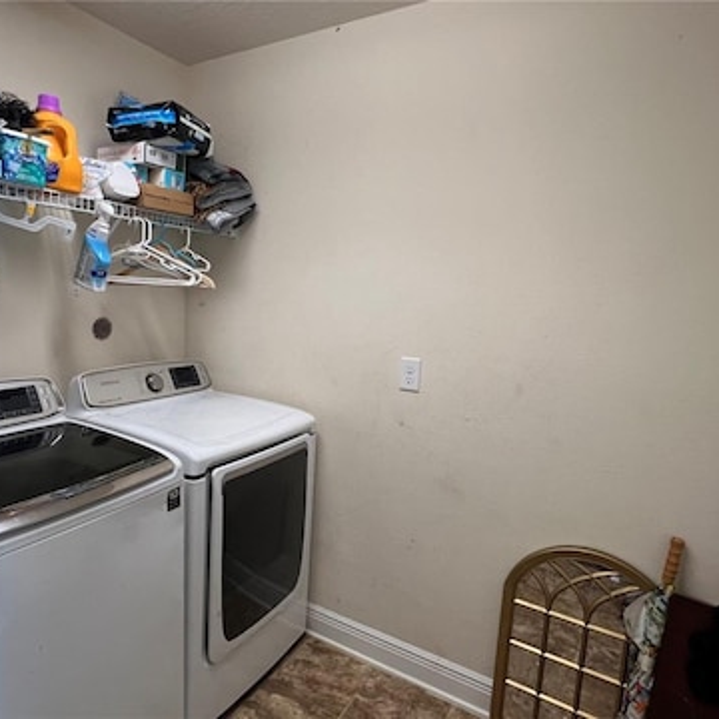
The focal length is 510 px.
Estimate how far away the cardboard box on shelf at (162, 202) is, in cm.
175.9
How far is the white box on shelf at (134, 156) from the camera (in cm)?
176.3
